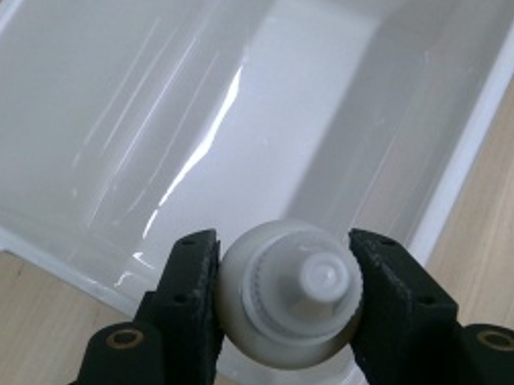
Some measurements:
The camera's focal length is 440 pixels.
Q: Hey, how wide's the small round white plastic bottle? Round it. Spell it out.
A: three centimetres
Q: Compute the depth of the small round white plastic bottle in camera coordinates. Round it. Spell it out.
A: eight centimetres
